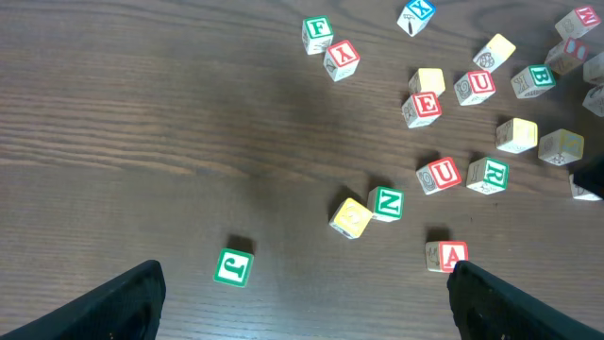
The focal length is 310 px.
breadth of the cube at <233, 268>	3.1 cm
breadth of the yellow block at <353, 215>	3.2 cm
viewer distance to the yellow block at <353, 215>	30.8 cm
